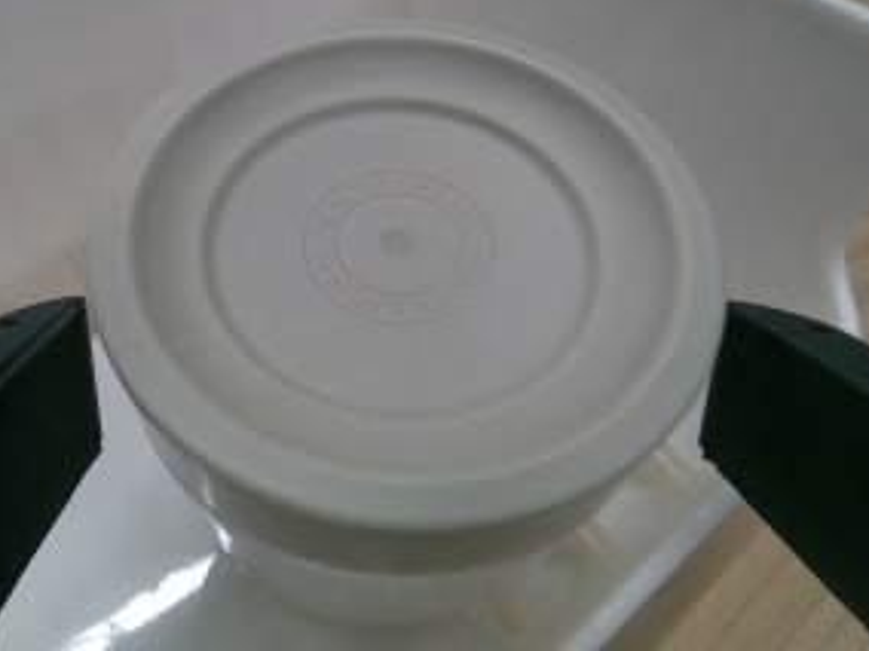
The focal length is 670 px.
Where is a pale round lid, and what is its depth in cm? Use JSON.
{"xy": [408, 261], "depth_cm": 8.4}
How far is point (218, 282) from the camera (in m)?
0.08
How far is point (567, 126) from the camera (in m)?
0.09
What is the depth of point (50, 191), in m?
0.15
